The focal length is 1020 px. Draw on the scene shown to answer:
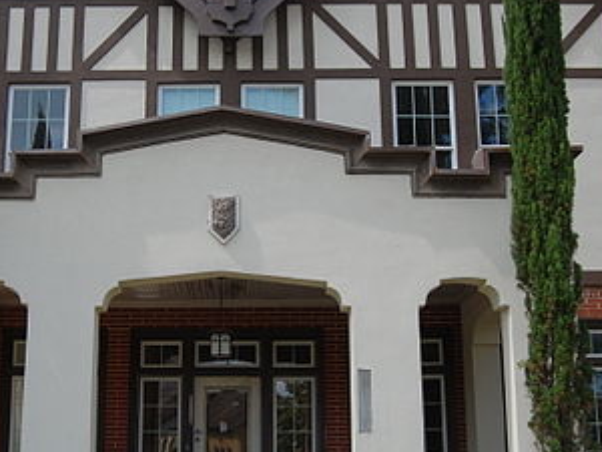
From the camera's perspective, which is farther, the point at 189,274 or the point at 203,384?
the point at 203,384

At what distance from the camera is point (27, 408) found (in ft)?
35.4

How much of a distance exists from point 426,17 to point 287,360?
5.44 m

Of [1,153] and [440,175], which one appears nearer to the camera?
[440,175]

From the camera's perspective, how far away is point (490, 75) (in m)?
15.0

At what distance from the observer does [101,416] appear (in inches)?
579

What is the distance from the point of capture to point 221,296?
14.2m

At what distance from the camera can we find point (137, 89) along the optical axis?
14.6 metres

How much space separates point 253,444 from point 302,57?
5670 mm

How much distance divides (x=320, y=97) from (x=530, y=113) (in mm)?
3954

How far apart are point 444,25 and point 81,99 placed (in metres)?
5.41

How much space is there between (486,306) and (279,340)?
3.21 m

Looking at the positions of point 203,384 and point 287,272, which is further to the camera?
point 203,384

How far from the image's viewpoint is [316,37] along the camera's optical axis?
1494 centimetres

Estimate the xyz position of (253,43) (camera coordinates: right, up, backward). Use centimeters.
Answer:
(-69, 265, -1481)

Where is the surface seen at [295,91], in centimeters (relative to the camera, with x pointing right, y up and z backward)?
(-8, 193, -1473)

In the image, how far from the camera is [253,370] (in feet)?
49.3

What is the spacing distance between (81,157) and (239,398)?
519cm

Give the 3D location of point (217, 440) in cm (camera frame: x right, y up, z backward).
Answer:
(-122, -315, -1483)

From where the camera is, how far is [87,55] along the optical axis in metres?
14.7

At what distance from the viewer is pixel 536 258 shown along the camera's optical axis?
1111cm
